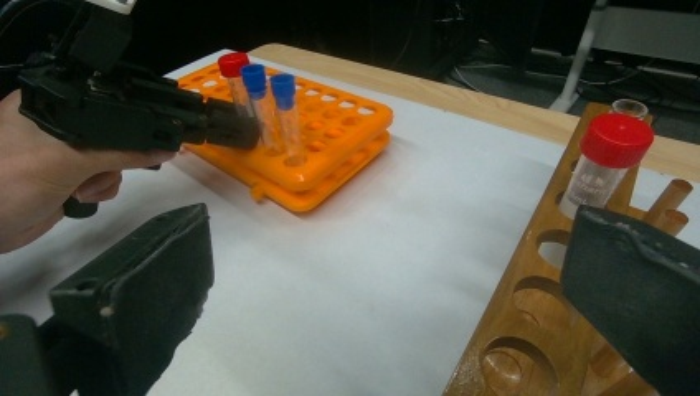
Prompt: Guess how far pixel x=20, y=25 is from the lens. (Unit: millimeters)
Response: 176 millimeters

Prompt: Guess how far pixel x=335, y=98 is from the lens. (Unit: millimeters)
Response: 345 millimeters

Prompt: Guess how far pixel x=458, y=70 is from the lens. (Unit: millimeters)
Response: 1867 millimeters

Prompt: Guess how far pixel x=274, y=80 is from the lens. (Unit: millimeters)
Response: 231 millimeters

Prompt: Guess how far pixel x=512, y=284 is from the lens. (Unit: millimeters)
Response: 139 millimeters

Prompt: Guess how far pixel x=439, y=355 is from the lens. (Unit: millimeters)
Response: 205 millimeters

